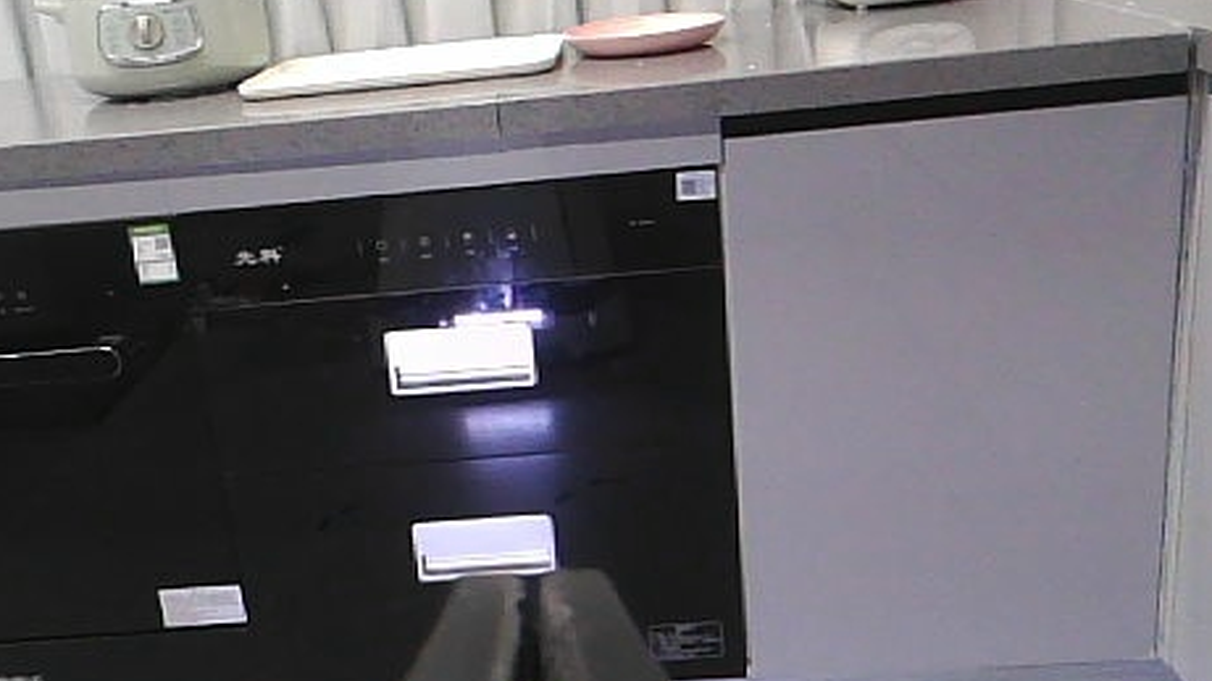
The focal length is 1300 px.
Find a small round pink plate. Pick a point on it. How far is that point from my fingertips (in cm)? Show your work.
Where the fingertips would meet: pixel (532, 669), depth ≈ 12.0 cm
Small round pink plate: pixel (671, 30), depth ≈ 149.9 cm
Ahead = object depth − fingertip depth = 149.9 − 12.0 = 137.9 cm
Right of the fingertips ≈ 16.1 cm
Down from the fingertips ≈ -39.2 cm
Total distance = √(ahead² + right² + down²) = √(137.9² + 16.1² + (-39.2)²) = 144.3 cm
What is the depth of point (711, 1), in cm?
190.7
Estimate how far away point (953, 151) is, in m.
1.33
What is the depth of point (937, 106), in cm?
131.2
